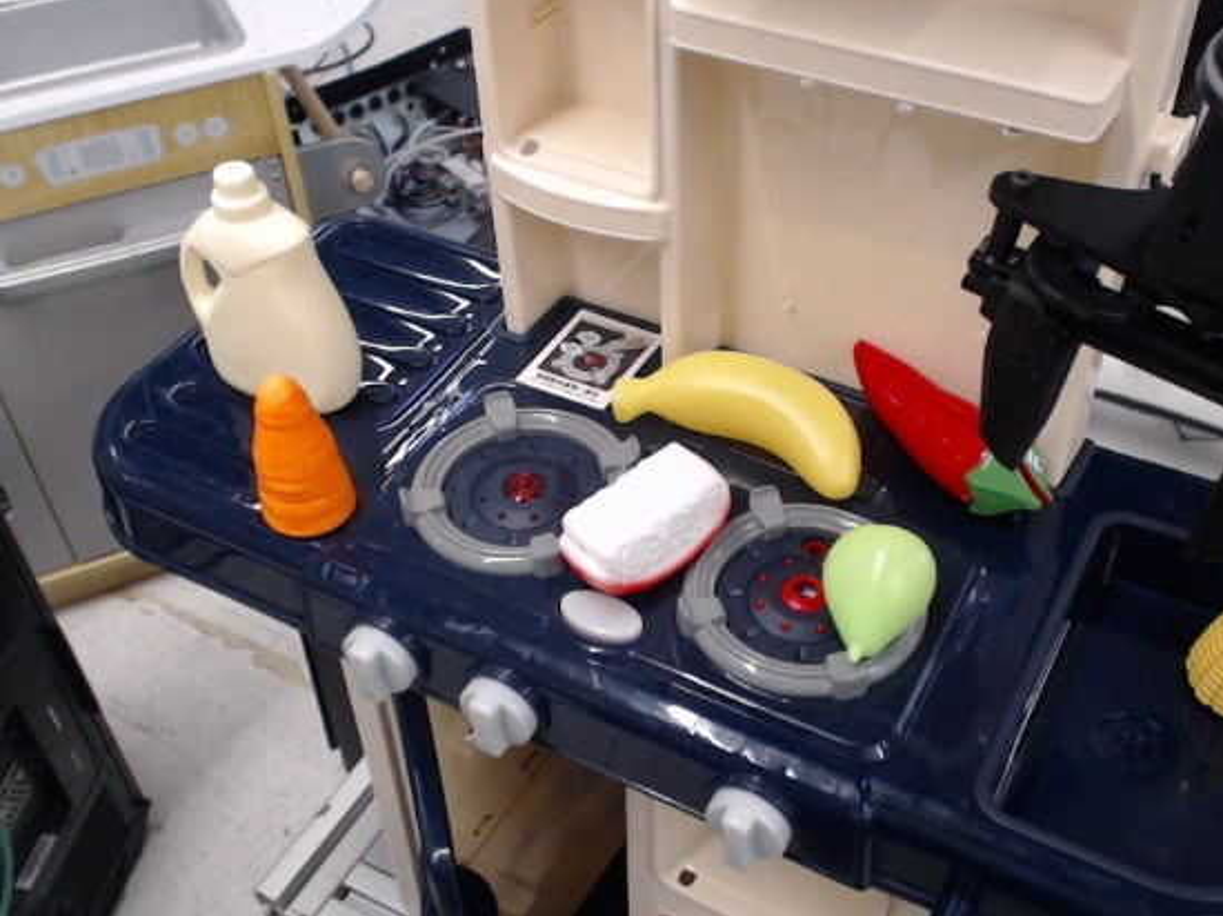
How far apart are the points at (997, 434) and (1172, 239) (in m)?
0.072
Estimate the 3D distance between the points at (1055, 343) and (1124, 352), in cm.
1.5
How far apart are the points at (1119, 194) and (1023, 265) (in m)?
0.025
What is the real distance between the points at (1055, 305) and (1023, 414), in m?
0.031
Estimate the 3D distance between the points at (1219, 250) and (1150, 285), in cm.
1.7
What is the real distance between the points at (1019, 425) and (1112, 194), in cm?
5.7
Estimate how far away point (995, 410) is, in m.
0.323
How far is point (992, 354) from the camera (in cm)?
31.1
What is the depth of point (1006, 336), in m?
0.305
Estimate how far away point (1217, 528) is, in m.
0.311
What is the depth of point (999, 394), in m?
0.319
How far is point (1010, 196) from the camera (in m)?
0.292
